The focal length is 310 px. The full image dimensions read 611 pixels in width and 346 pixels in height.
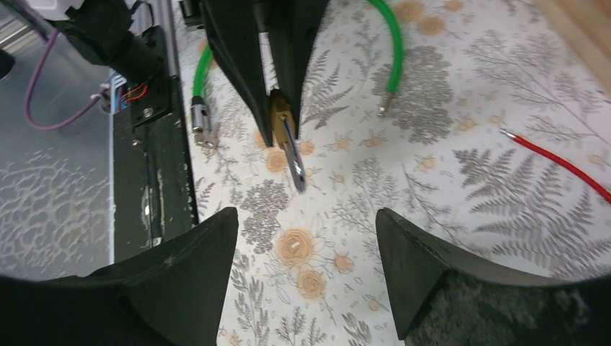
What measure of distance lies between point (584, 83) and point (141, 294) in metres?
0.399

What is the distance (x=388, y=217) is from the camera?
0.130 m

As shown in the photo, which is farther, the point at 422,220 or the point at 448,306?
the point at 422,220

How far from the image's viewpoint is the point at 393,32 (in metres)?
0.380

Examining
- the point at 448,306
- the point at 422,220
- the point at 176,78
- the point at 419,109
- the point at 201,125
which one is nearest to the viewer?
the point at 448,306

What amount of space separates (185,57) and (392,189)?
15.59 inches

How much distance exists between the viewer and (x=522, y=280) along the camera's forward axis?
0.066 m

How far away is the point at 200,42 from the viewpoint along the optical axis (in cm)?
50.4

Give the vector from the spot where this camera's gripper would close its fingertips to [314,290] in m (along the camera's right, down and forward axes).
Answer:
(0.007, 0.095, 0.159)

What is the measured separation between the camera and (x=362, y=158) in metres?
0.343

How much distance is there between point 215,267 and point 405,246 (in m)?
0.068

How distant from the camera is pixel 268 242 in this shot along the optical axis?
13.44 inches

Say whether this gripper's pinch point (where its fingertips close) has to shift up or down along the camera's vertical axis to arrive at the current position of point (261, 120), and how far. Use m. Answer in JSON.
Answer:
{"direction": "up", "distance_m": 0.054}

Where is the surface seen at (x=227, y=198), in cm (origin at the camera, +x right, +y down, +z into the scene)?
(-9.9, 2.7, 37.9)

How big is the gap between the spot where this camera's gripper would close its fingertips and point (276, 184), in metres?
0.218

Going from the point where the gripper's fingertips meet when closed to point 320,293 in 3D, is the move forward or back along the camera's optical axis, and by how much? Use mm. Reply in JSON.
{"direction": "forward", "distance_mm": 156}

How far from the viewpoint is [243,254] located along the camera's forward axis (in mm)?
346

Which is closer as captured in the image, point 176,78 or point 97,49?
point 97,49

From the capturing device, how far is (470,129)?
31.7 cm

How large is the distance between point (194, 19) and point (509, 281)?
211 mm

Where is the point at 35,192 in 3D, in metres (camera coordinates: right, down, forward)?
(-0.437, 0.025, 0.493)

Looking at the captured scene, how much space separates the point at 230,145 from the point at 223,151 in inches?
0.48

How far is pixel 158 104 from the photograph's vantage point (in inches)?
18.43

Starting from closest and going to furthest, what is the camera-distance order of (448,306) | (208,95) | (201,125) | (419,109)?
(448,306) < (419,109) < (201,125) < (208,95)

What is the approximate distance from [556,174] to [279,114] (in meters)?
0.260

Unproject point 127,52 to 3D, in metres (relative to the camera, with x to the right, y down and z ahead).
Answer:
(-0.264, -0.181, 0.449)

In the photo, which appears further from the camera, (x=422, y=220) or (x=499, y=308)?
(x=422, y=220)
